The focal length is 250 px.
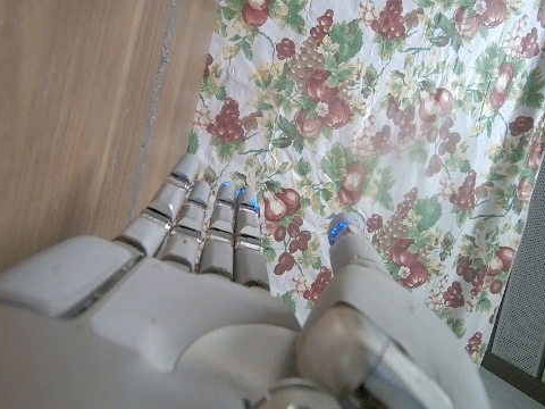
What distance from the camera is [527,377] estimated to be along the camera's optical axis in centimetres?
116.0

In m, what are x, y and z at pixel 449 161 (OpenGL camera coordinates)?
(0.421, 0.094, -0.651)

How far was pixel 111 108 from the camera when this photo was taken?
19.2cm

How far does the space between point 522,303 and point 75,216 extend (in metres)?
1.689

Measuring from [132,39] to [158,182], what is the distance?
0.196 m

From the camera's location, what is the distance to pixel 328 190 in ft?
1.981

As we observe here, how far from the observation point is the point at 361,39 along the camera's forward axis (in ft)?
1.940

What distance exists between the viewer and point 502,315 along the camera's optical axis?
128.3 centimetres

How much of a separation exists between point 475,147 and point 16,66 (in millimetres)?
819

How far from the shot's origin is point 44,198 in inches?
5.41

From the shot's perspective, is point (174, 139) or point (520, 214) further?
point (520, 214)

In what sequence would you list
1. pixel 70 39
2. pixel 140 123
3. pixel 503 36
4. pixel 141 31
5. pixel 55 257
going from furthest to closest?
pixel 503 36
pixel 140 123
pixel 141 31
pixel 70 39
pixel 55 257

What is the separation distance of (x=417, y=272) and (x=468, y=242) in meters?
0.151

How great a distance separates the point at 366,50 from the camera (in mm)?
595

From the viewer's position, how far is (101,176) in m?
0.196

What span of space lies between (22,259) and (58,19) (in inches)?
4.65

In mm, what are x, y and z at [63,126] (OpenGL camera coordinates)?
(-124, 42, -141)

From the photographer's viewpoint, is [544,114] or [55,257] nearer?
[55,257]

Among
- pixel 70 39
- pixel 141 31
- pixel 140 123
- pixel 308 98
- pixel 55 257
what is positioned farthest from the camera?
pixel 308 98

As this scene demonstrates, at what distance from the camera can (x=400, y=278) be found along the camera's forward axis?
25.78 inches

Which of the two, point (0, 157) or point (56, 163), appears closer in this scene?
point (0, 157)

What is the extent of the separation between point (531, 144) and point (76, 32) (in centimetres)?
90.6

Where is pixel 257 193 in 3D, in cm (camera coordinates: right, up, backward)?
(-3.7, 2.2, -57.4)
